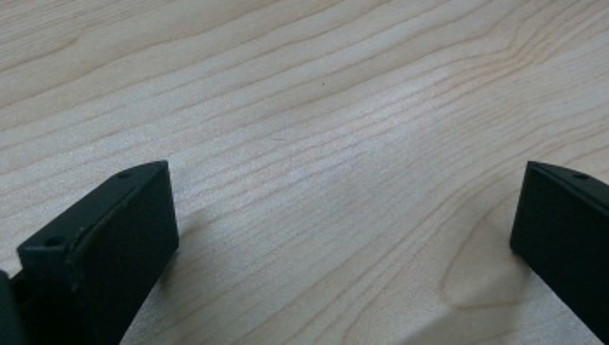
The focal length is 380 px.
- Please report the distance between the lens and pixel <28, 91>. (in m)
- Close to 0.150 meters.
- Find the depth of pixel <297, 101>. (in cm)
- 14.4 centimeters from the camera.
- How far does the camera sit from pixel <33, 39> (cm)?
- Looks like 16.4 centimeters.
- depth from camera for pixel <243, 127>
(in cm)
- Estimated at 13.9 centimeters.
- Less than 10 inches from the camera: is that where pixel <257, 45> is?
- yes
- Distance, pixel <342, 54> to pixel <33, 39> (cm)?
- I'd say 13.3 centimeters.
